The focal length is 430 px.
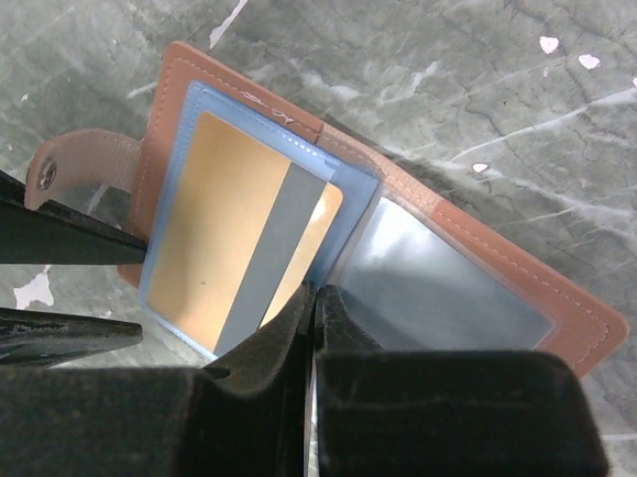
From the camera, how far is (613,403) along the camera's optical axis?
13.3 cm

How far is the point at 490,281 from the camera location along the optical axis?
128mm

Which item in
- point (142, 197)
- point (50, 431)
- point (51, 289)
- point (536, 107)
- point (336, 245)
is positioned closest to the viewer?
point (50, 431)

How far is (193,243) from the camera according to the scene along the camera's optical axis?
15.9 cm

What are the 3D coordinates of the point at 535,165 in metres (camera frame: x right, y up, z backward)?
(0.061, 0.020, -0.118)

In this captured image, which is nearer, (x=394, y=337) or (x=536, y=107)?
(x=536, y=107)

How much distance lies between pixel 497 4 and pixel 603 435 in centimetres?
13.8

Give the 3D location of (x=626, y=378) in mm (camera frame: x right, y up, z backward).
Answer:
(95, -43, -129)

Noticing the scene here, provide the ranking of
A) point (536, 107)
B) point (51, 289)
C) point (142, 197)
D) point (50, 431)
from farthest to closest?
point (51, 289) → point (142, 197) → point (536, 107) → point (50, 431)

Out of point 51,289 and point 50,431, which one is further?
point 51,289

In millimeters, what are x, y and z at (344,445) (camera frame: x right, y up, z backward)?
(2, -16, -33)

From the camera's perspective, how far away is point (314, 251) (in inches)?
5.61

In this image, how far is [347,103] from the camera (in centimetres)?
13.2

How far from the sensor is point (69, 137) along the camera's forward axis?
0.14m

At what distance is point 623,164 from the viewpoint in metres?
0.11

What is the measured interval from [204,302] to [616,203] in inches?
5.49

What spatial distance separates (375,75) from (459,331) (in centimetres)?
8.3

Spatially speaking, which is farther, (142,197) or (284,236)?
(142,197)

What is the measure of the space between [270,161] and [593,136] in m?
0.09

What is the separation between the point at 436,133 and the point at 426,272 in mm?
42

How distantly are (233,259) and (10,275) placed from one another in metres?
0.15

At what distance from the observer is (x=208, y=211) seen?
0.15 m

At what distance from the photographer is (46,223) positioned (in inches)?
5.73
